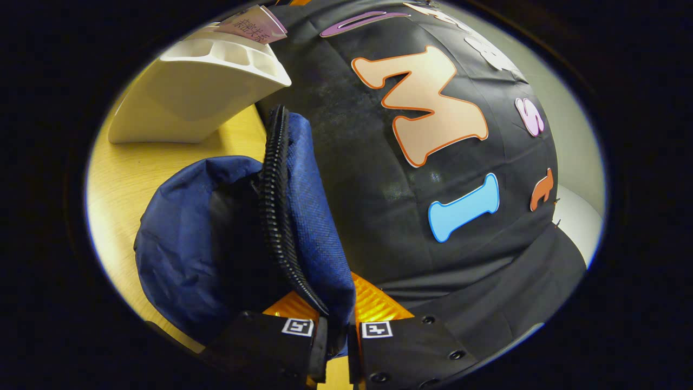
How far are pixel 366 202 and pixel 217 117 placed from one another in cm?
41.4

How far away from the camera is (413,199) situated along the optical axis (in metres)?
0.449

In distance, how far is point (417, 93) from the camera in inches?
13.35

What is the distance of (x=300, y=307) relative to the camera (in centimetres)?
7.6

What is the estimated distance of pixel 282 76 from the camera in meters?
0.178

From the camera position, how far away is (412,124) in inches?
14.90

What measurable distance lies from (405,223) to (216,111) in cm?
51.6

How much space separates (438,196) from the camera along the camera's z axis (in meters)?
0.438

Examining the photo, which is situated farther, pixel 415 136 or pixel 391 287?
pixel 391 287

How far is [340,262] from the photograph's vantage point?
0.300 feet

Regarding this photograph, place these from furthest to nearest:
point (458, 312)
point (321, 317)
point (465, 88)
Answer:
point (458, 312) → point (465, 88) → point (321, 317)

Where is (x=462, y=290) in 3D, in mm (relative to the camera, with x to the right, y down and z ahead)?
(528, 473, 555)

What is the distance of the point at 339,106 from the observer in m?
0.398

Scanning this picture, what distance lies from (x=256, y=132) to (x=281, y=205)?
1.541ft

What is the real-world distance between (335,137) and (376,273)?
50.9 cm

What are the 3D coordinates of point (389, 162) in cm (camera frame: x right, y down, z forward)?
(10.9, -10.7, 42.6)

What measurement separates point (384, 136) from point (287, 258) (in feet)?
1.355

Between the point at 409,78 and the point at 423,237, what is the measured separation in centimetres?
52.0

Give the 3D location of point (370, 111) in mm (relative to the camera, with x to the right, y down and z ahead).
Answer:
(58, -256, 387)

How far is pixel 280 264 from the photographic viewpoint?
0.232 feet

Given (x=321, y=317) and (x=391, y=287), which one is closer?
(x=321, y=317)

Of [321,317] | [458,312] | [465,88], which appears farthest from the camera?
[458,312]
